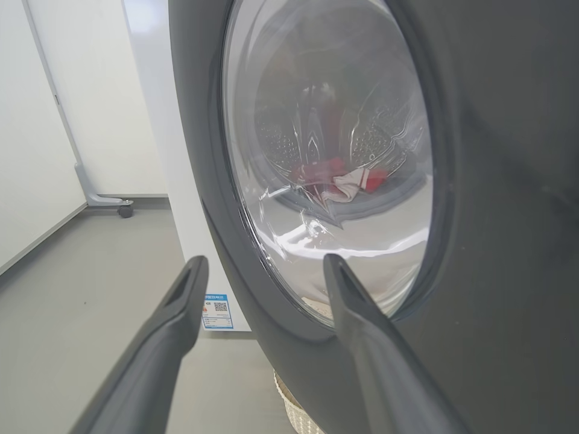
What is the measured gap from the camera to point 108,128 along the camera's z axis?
38.19 inches

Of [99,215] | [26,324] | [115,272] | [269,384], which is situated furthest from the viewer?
[99,215]

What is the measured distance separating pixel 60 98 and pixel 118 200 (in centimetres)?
41.6

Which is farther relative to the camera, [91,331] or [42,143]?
[42,143]

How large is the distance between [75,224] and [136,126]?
1.648 ft

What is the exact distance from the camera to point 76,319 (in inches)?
26.94

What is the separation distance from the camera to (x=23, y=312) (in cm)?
70.4

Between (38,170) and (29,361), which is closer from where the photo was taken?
(29,361)

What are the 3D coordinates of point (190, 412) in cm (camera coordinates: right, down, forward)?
(-16.7, 33.3, 49.0)

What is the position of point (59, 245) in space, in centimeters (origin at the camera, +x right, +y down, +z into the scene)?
(-82.7, 10.3, 98.4)

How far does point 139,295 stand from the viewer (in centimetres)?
75.9

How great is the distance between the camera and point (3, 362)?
0.569 m

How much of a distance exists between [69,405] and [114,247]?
1.840ft

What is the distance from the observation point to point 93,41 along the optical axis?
82.3 centimetres

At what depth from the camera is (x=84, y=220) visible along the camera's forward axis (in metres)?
1.143

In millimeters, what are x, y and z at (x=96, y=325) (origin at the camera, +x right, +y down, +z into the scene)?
(-461, 262, 669)

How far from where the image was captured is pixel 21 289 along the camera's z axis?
77.8cm

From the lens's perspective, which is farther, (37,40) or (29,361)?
(37,40)

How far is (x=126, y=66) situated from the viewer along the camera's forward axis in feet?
2.838

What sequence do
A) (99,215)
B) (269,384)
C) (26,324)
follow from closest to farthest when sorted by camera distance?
(269,384), (26,324), (99,215)

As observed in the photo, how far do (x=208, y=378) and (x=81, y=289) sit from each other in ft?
1.645

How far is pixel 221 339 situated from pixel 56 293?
533mm

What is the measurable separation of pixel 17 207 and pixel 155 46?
2.840 ft
